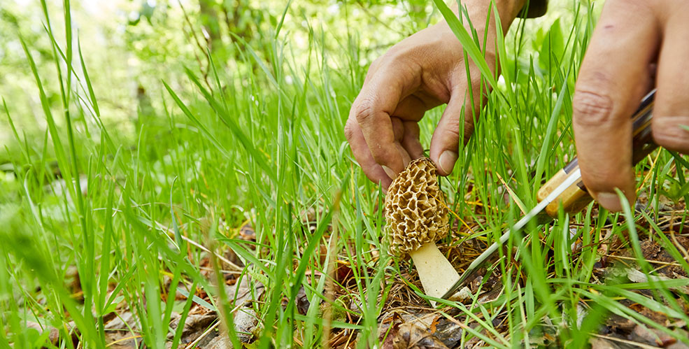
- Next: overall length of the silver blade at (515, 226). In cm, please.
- 10.0 centimetres
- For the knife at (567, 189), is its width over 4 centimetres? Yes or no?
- no
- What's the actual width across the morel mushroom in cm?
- 4.1 centimetres
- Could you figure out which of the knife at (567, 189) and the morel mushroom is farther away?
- the morel mushroom
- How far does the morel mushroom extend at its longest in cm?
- 8.9 centimetres
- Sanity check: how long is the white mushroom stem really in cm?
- 3.5 centimetres
